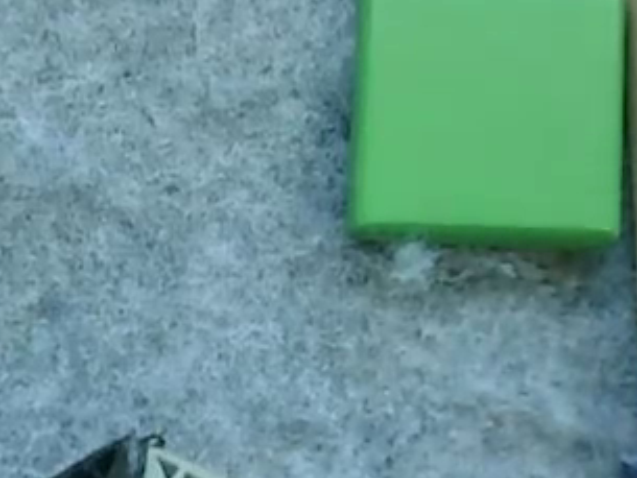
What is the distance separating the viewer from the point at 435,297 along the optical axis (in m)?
0.134

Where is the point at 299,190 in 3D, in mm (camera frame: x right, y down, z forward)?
(-3, -7, 135)

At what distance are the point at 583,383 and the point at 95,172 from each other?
0.074 m

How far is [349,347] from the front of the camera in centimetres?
13.2

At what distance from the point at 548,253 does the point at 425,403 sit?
2.7 centimetres

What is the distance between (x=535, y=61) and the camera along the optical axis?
0.432 ft

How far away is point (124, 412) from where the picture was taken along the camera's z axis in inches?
5.04

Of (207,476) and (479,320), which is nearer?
(207,476)

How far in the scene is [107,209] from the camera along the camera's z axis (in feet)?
0.436

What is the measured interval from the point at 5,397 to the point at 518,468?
7.1 cm

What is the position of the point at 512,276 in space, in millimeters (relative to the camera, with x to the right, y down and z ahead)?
(26, 5, 135)

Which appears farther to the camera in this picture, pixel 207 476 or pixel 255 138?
pixel 255 138

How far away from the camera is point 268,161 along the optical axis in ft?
0.444

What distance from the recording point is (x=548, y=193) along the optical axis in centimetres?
12.9

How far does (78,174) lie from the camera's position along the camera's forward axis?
0.133 m

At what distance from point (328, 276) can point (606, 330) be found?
1.50 inches

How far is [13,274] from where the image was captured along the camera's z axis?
13.0 centimetres

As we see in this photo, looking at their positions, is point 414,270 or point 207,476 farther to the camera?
point 414,270

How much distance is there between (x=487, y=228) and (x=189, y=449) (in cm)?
5.0

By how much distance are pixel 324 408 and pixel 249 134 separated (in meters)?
0.040

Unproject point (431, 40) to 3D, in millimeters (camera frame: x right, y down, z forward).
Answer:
(14, -26, 131)
